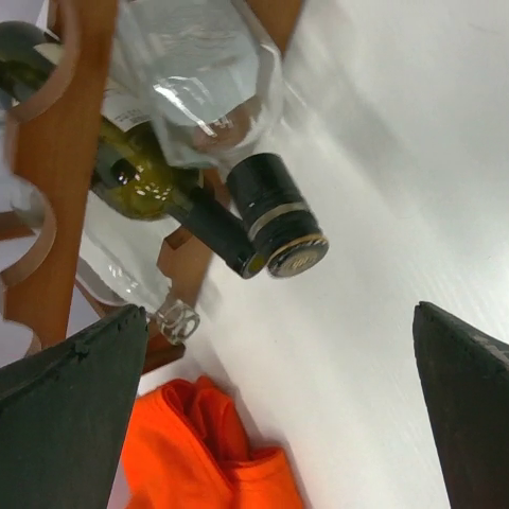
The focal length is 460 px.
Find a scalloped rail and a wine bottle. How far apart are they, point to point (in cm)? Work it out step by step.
Scalloped rail: at (50, 148), depth ≈ 21.1 cm
Wine bottle: at (199, 52), depth ≈ 21.2 cm
Difference in the image plane ≈ 8.2 cm
Depth difference = 21.2 - 21.1 = 0.1 cm
Straight-line distance = sqrt(difference in the image plane^2 + depth difference^2) = sqrt(8.2^2 + 0.1^2) = 8.2 cm
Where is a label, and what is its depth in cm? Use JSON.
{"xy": [122, 110], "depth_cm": 30.8}
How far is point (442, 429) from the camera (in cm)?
12.0
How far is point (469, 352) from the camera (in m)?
0.103
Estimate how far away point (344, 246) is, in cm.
28.3
